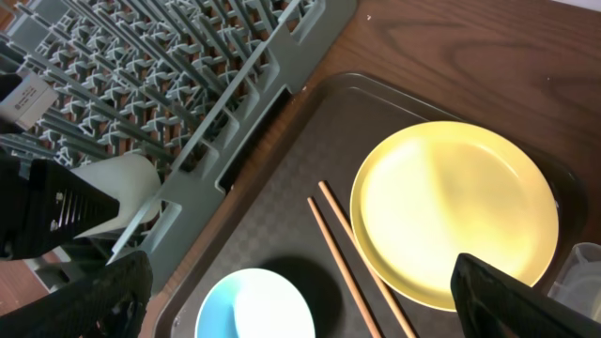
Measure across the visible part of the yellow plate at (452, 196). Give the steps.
True size ≈ 18.7 cm
Edges: (357, 242), (545, 181)
Apparent size = √((545 − 357)² + (242 − 181)²) = 198 px
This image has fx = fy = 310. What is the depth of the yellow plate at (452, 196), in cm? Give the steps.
Depth = focal length × true size / apparent size = 310 × 18.7 / 198 = 29.3 cm
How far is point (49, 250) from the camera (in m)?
0.207
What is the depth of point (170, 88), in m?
0.432
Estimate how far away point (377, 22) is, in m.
0.403
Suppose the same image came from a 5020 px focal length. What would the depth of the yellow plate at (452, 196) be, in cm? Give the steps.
Depth = focal length × true size / apparent size = 5020 × 18.7 / 198 = 474.1 cm
